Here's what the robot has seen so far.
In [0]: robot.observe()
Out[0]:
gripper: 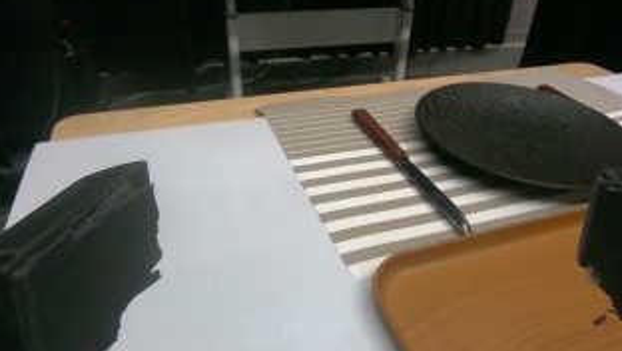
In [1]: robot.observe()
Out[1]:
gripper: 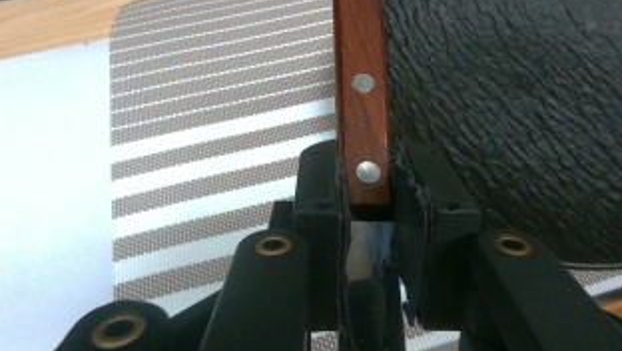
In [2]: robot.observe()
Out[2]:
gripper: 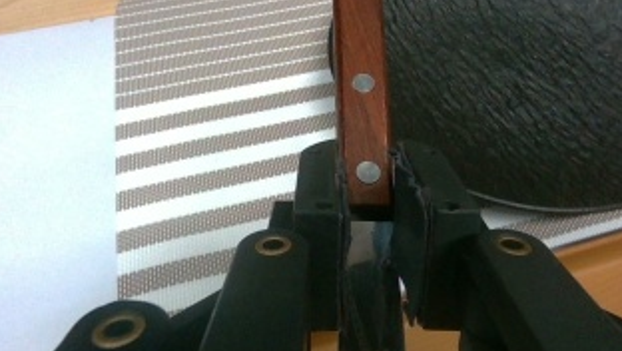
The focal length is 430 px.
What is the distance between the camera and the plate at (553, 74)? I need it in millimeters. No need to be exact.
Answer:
243 millimetres
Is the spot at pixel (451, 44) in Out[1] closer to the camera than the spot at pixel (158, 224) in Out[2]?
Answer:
no
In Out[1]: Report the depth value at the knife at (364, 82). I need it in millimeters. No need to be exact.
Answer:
100 millimetres
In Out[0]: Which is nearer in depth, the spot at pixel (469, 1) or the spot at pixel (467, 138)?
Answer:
the spot at pixel (467, 138)
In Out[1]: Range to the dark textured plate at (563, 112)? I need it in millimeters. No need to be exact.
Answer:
223 millimetres
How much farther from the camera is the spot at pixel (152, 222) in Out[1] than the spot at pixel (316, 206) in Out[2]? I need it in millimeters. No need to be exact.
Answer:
135 millimetres
